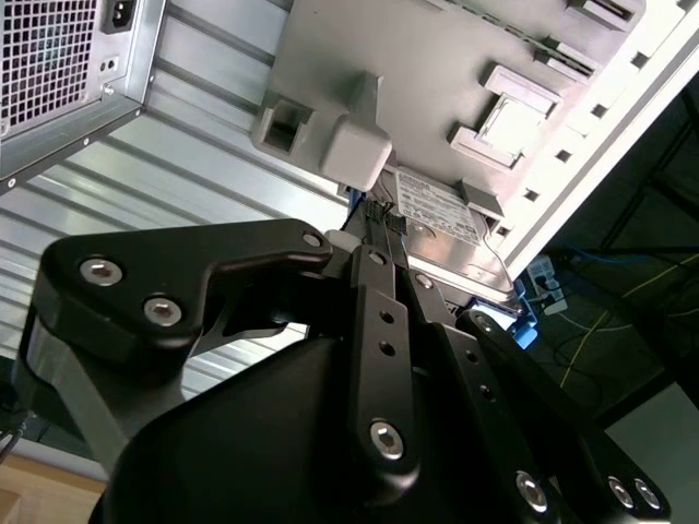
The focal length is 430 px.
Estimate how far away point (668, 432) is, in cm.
147.0
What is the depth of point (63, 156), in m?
0.253
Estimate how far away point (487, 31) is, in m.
0.295
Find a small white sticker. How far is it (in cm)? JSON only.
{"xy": [428, 204], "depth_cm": 29.6}
